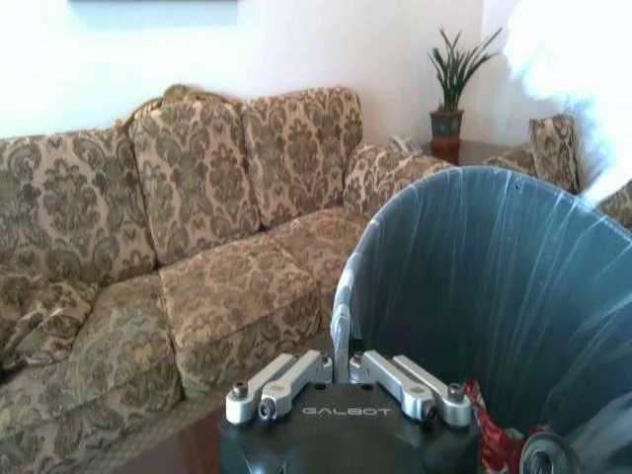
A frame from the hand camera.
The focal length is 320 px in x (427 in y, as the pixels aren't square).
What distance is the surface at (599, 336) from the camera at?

Approx. 23.5 cm

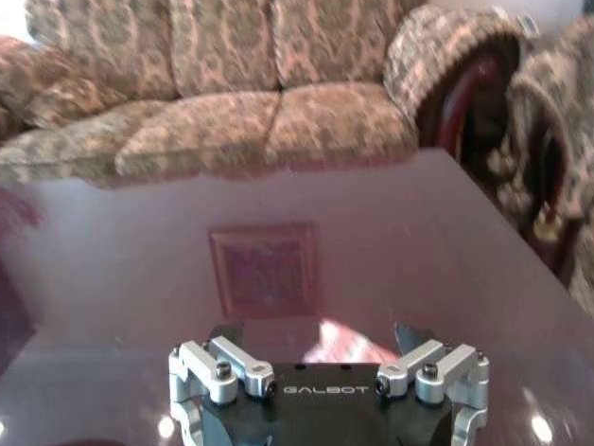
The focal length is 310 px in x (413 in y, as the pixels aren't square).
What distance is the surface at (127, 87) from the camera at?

Approx. 161.8 cm

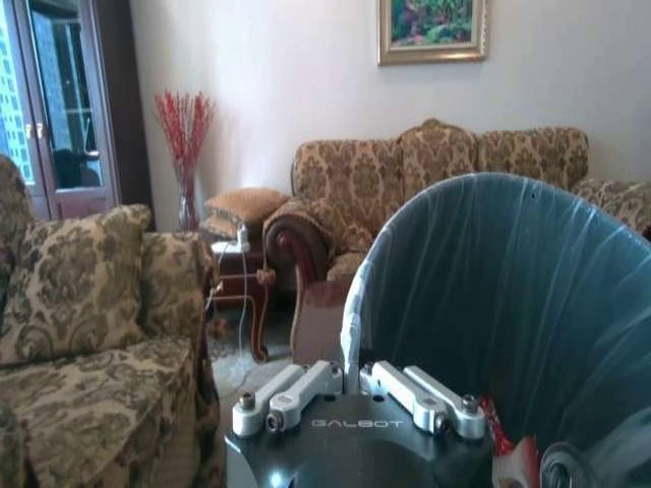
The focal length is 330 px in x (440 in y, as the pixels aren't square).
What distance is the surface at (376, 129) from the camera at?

Approx. 255.7 cm

